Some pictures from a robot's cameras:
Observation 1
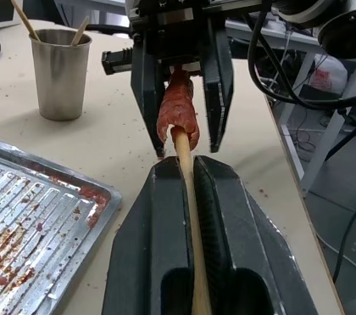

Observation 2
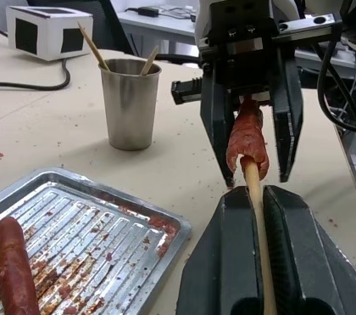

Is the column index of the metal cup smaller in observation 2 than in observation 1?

No

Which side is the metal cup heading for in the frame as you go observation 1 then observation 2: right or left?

Right

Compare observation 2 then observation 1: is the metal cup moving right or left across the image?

Left

